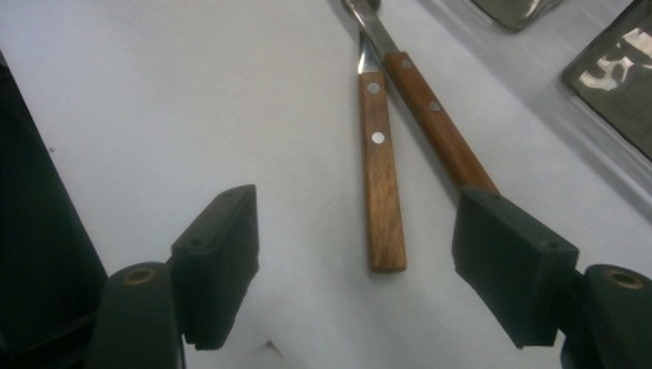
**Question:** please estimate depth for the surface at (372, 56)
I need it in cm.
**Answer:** about 17.7 centimeters

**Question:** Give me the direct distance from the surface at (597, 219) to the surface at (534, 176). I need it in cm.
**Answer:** about 3.4 centimeters

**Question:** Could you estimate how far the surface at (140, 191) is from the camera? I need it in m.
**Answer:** about 0.163 meters

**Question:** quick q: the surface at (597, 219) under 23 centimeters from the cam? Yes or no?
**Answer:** yes

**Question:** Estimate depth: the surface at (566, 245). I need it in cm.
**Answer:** about 6.7 centimeters

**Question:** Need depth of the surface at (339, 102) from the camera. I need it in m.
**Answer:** about 0.178 meters

